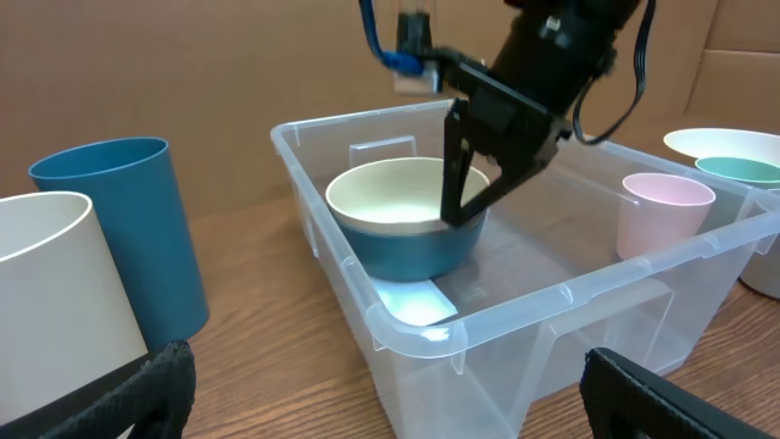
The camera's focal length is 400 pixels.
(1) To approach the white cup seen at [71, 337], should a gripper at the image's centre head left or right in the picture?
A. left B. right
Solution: A
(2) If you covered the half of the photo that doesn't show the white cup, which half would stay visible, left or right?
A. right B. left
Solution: B
